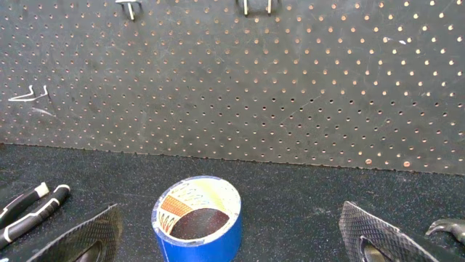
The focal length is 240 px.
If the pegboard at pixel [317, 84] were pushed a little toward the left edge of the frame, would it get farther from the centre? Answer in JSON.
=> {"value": "no"}
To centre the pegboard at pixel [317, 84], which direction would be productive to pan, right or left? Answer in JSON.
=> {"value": "right"}
